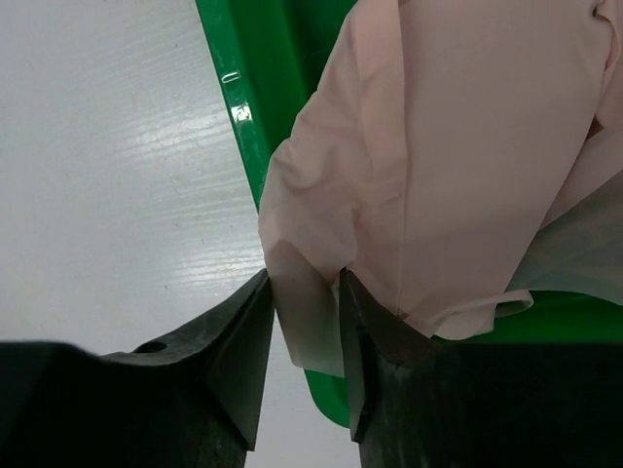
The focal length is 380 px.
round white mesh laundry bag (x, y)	not in the image
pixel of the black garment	not in view
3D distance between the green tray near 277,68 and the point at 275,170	4.8 centimetres
